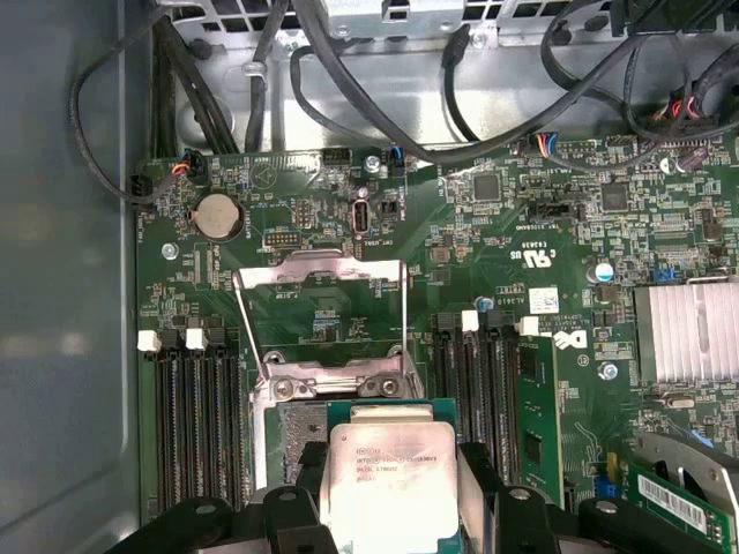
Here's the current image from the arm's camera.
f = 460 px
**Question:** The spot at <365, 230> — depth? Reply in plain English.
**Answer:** That's 19.7 centimeters.

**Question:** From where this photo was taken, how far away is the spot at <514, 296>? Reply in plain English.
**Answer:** 20.6 centimeters, roughly.

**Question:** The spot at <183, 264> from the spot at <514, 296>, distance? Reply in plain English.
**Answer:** They're about 15.1 centimeters apart.

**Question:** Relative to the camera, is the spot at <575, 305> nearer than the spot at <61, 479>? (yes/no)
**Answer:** no

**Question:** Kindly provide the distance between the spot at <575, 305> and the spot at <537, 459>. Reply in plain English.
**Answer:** Approximately 7.0 centimeters.

